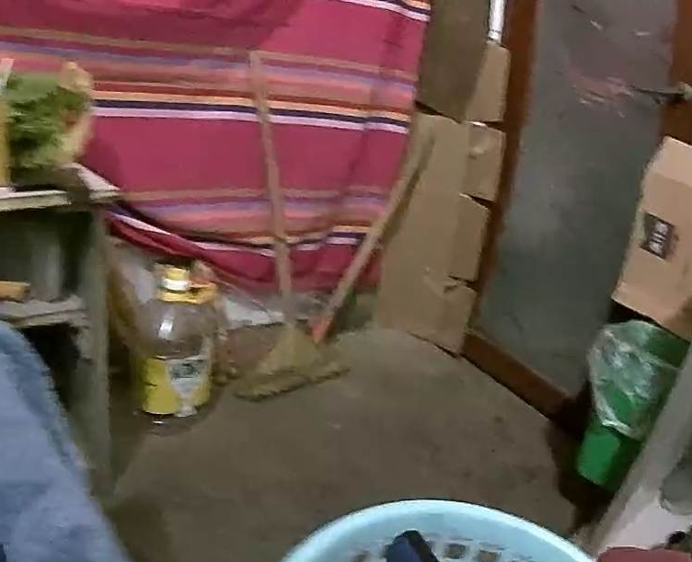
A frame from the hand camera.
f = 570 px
### Tell me which of the green bin at (627,407) and the broom at (286,325) sits nearer to the lens.
green bin

### What's the camera depth reading for the oil bottle at (176,352)? (Unit: feet) Number only.
3.5

### Say the depth of the spot at pixel (175,62). (Unit: feet) Number only.
3.8

### The oil bottle at (176,352) from the broom at (286,325), distance? (Unit: feet) Number only.
1.3

